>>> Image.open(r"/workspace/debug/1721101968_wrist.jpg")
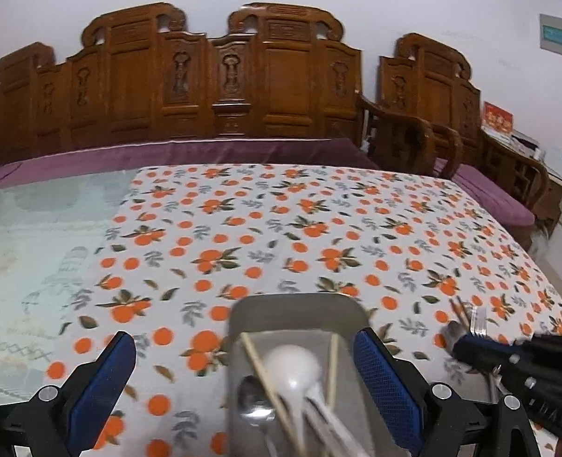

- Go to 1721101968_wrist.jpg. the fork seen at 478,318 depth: 31 cm
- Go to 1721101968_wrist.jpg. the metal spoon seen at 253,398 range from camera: 20 cm
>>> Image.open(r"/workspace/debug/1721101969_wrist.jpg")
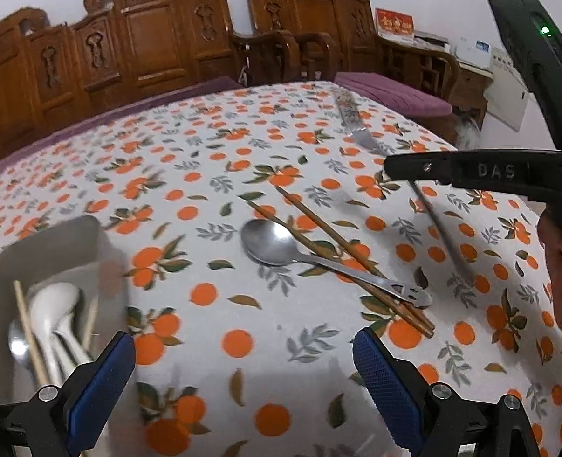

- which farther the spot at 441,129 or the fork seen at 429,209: The spot at 441,129
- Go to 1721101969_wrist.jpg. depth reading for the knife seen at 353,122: 46 cm
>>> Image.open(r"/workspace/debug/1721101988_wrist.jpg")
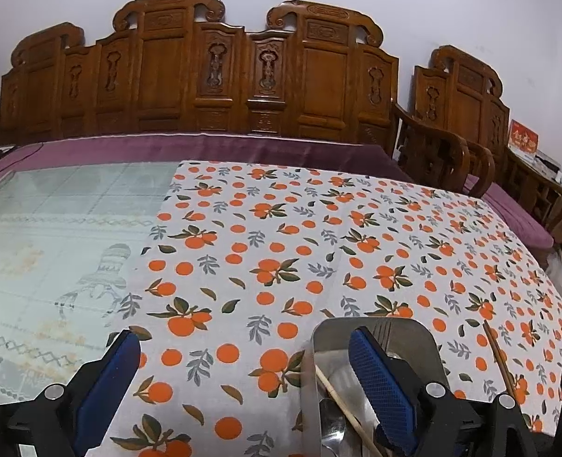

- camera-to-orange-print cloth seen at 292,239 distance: 41 cm
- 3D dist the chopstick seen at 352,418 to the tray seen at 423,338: 10 cm
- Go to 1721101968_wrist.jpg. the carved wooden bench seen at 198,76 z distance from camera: 109 cm
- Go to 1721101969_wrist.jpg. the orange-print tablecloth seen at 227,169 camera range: 34 cm
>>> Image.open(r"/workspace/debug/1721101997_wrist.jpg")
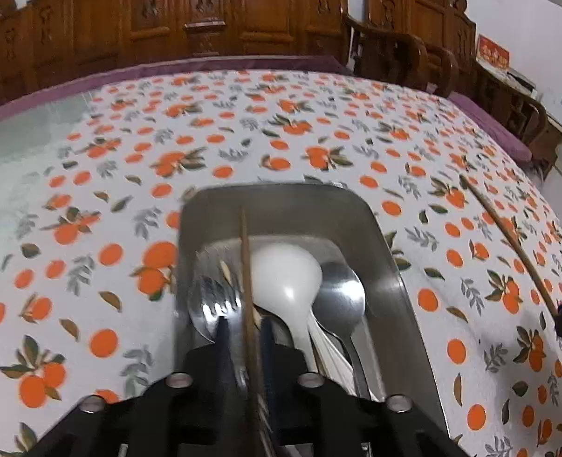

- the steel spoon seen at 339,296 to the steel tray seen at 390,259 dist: 4 cm
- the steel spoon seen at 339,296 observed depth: 18 cm
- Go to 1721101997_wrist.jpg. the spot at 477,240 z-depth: 27 cm
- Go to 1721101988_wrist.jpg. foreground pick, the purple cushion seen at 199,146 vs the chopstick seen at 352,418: The chopstick
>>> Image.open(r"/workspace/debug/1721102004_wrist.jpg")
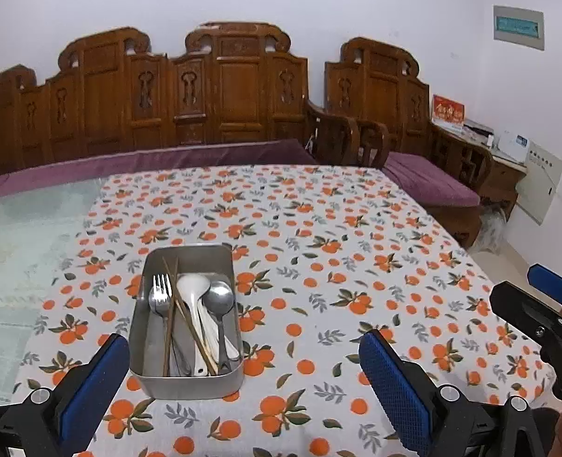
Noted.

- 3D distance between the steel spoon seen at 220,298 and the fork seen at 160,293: 8 cm
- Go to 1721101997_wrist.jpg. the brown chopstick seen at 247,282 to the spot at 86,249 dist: 14 cm
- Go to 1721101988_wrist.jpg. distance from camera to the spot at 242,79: 110 cm
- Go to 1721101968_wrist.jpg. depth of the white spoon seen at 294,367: 22 cm
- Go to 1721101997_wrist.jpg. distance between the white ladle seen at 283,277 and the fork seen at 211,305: 5 cm
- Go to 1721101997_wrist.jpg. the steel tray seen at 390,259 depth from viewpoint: 16 cm
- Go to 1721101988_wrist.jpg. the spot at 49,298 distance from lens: 26 cm
